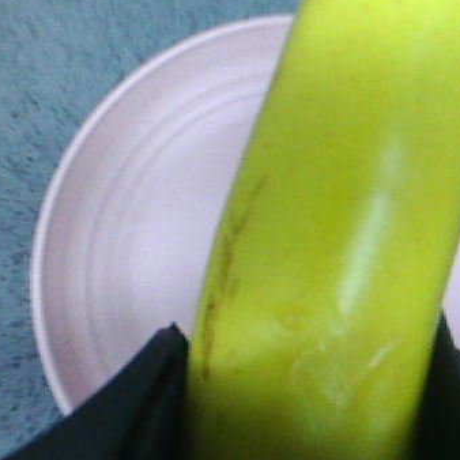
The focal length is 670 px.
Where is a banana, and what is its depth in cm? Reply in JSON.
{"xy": [346, 211], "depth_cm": 9.7}
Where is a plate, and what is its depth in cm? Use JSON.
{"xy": [143, 177], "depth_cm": 25.7}
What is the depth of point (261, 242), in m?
0.098
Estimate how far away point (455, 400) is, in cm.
10.0
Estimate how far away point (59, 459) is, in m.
0.077
